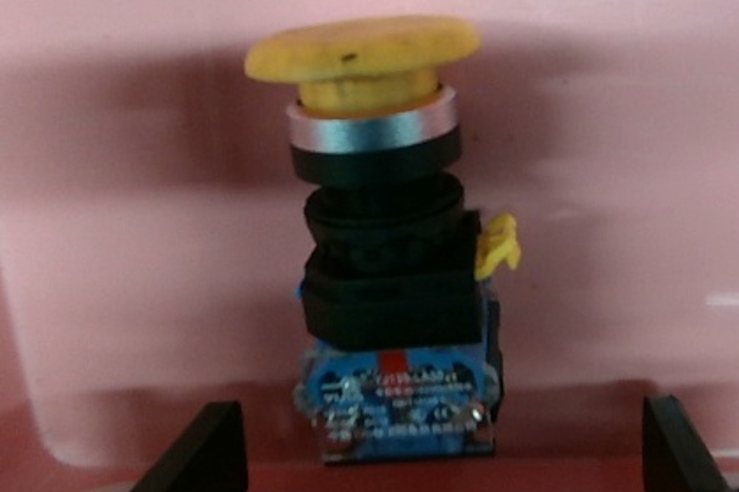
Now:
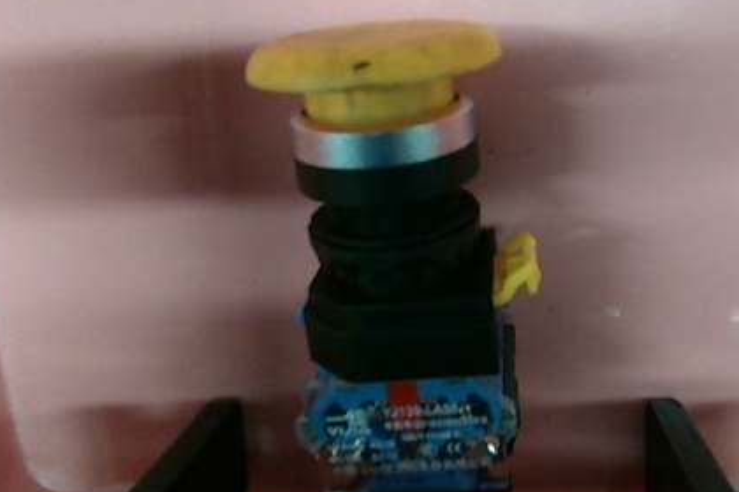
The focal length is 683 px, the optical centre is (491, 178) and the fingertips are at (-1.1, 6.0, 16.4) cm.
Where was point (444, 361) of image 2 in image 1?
[430, 331]
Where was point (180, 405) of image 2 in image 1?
[186, 386]
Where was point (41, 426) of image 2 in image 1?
[56, 403]
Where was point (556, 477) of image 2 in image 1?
[543, 446]
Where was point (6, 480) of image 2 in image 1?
[22, 455]
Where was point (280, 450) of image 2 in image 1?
[281, 426]
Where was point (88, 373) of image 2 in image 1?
[100, 354]
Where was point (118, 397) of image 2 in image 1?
[129, 378]
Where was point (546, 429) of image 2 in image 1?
[531, 399]
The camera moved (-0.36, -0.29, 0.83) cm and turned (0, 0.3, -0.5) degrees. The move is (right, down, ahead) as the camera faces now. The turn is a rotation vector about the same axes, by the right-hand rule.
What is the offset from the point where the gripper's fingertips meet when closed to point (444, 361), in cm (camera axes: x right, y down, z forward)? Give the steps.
Same point in image 1: (430, 331)
Lens distortion: small
Corrected for the turn = (430, 331) rotated by (0, -0.3, 0.5) degrees = (425, 331)
Parallax in y = 331 - 361 = -30 px
Pixels from centre = 331 - 178 = 153 px
Depth = (focal length * move down - pixels from centre * move ahead) / parallax = (683 * (-0.29) - 153 * 0.83) / (-30) = (-198.07 - 126.99) / (-30) = -325.06 / (-30) = 10.8 cm
Right of the camera = (x - centre x) * depth / focal length = (444 - 491) * 10.8 / 683 = -0.7 cm
Down from the camera = (y - centre y) * depth / focal length = (361 - 178) * 10.8 / 683 = 2.9 cm
From the fingertips = (right, down, depth) - fingertips = (-0.7, 2.9, 10.8) - (-1.1, 6.0, 16.4) = (0.4, -3.1, -5.6) cm
Between the fingers? no
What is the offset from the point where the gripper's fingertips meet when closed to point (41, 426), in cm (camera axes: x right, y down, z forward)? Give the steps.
Same point in image 1: (56, 403)
Lens distortion: small
Corrected for the turn = (56, 403) rotated by (0, -0.3, 0.5) degrees = (49, 400)
Parallax in y = 400 - 426 = -26 px
Pixels from centre = 400 - 178 = 222 px
Depth = (focal length * move down - pixels from centre * move ahead) / parallax = (683 * (-0.29) - 222 * 0.83) / (-26) = (-198.07 - 184.26) / (-26) = -382.33 / (-26) = 14.7 cm
Right of the camera = (x - centre x) * depth / focal length = (41 - 491) * 14.7 / 683 = -9.7 cm
Down from the camera = (y - centre y) * depth / focal length = (426 - 178) * 14.7 / 683 = 5.3 cm
From the fingertips = (right, down, depth) - fingertips = (-9.7, 5.3, 14.7) - (-1.1, 6.0, 16.4) = (-8.6, -0.7, -1.7) cm
Between the fingers? no
